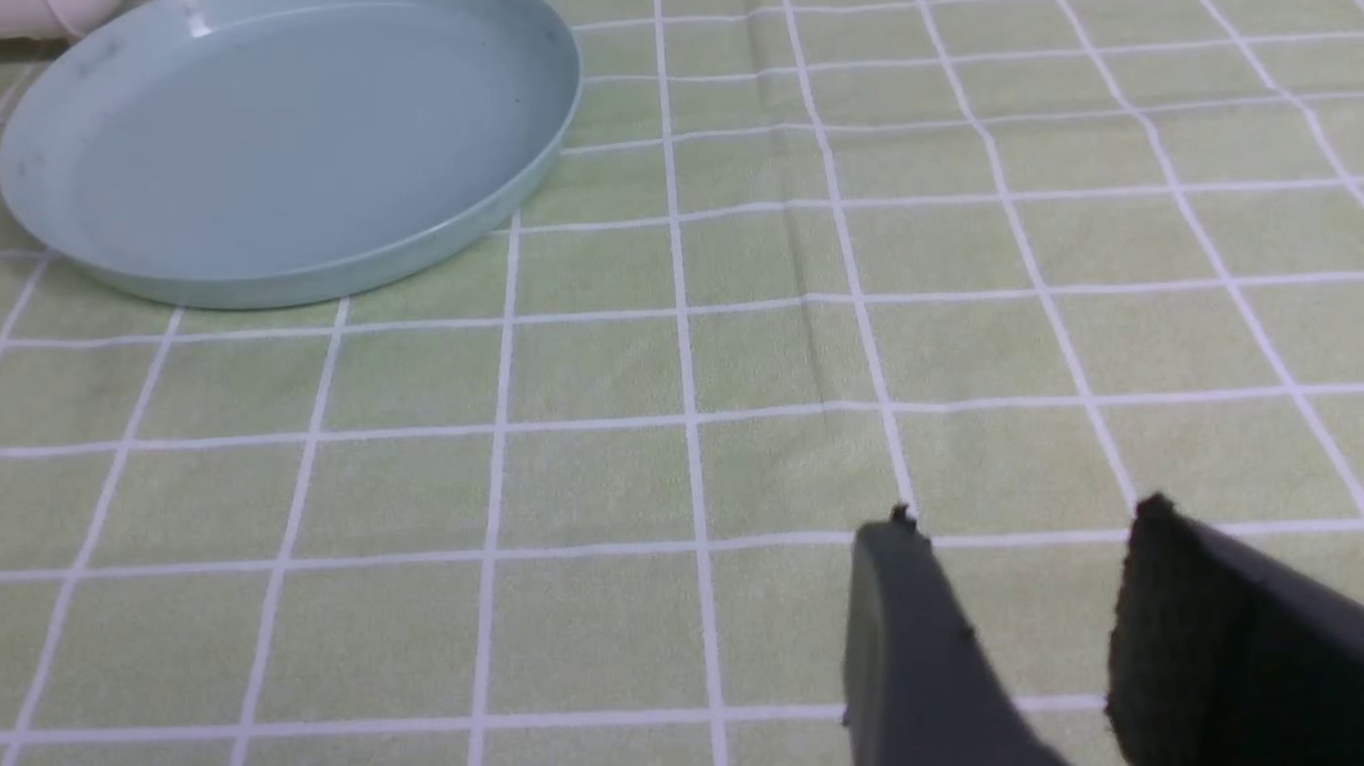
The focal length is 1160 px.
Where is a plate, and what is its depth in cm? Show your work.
Location: (298, 125)
Edges: (4, 200), (580, 67)
Apparent size = √((580 - 4)² + (200 - 67)²) = 591 px
Real size ≈ 18.4 cm
Depth = focal length × real size / apparent size = 1160 × 18.4 / 591 = 36.1 cm
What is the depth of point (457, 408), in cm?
29.9
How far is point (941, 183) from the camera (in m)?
0.35
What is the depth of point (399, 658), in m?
0.25
